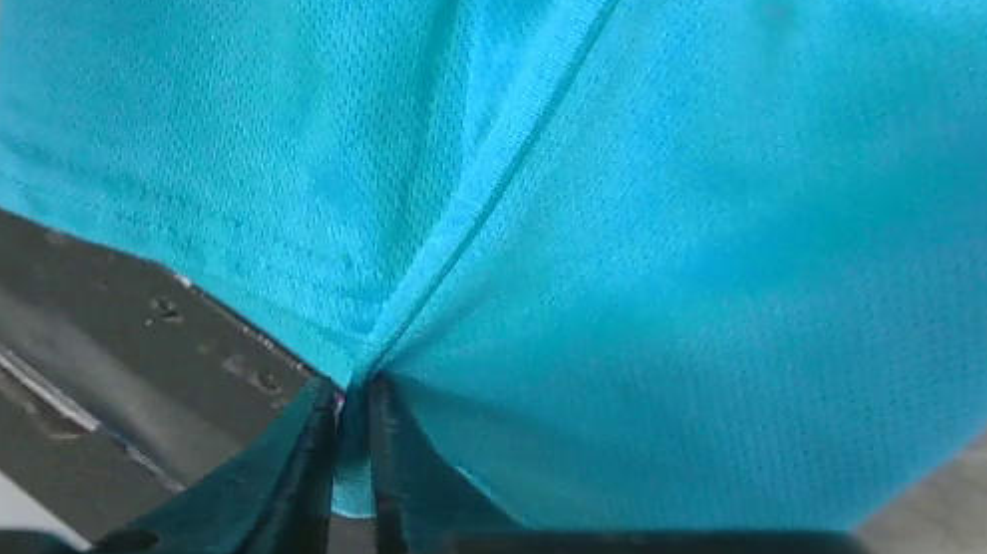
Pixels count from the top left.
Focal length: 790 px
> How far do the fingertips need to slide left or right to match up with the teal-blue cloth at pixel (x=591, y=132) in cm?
Right: 4 centimetres
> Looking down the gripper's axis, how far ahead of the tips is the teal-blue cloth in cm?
~2 centimetres
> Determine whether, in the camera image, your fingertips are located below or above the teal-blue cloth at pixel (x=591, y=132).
Below
